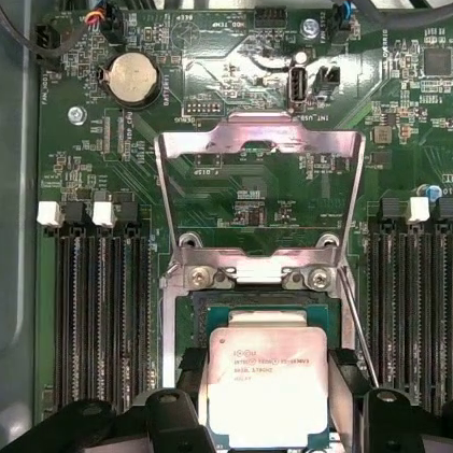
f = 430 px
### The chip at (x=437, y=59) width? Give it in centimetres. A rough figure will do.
I'd estimate 1 centimeter.

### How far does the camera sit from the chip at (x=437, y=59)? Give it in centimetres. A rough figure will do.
That's 17 centimeters.

